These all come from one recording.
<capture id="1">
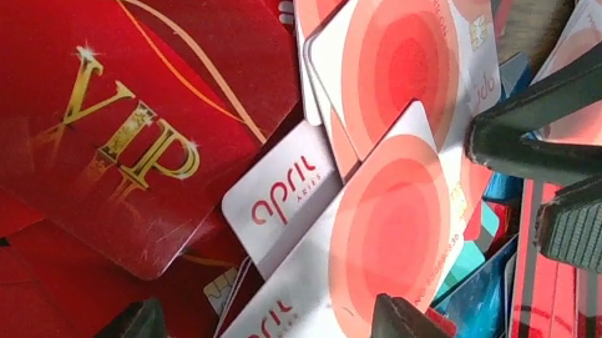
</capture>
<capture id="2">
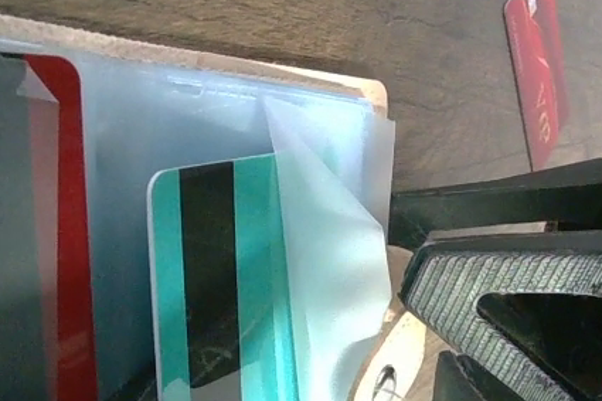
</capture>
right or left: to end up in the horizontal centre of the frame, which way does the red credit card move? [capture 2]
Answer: left
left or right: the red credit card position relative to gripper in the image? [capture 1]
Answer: left
